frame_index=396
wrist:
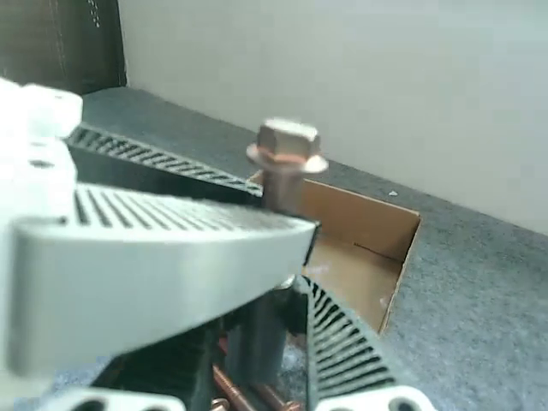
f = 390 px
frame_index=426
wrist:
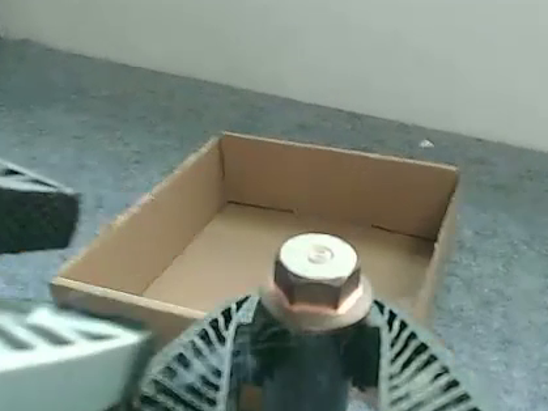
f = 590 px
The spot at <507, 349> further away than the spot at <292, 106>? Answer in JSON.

{"estimate": false}

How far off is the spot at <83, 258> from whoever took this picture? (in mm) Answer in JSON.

{"estimate_mm": 281}

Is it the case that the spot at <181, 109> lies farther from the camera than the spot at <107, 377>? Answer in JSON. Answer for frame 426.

{"estimate": true}

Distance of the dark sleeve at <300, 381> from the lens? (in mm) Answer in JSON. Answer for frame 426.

{"estimate_mm": 110}

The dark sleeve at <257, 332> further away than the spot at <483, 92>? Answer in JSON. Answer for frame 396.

{"estimate": false}

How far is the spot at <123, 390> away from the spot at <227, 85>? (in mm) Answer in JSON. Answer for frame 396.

{"estimate_mm": 559}

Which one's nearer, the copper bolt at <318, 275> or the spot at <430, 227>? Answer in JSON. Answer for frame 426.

{"estimate": "copper bolt at <318, 275>"}

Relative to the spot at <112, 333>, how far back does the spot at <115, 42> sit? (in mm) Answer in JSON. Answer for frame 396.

{"estimate_mm": 619}

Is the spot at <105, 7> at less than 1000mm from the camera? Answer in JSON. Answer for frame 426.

{"estimate": true}

